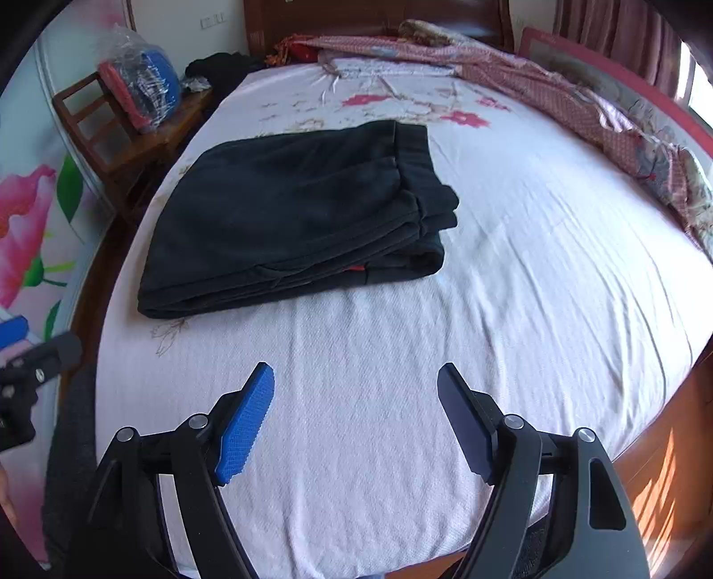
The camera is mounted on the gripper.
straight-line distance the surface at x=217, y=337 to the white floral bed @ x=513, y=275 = 0.261 metres
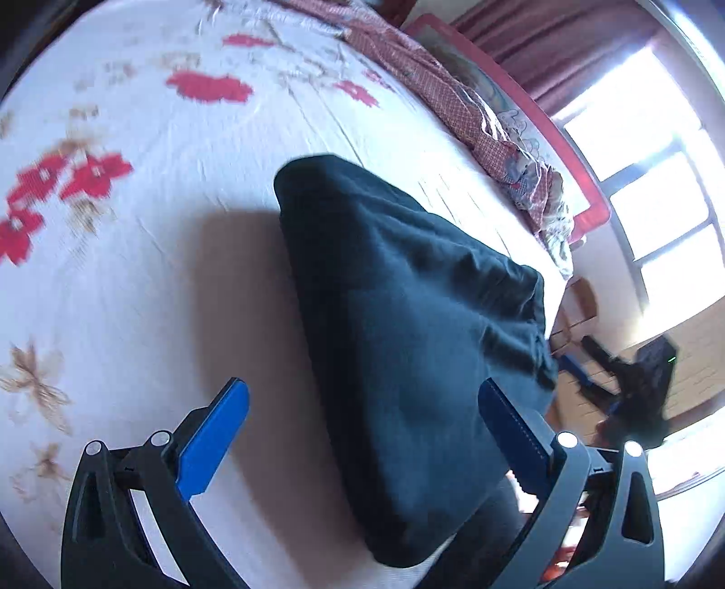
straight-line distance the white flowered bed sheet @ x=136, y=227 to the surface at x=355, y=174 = 0.137 metres
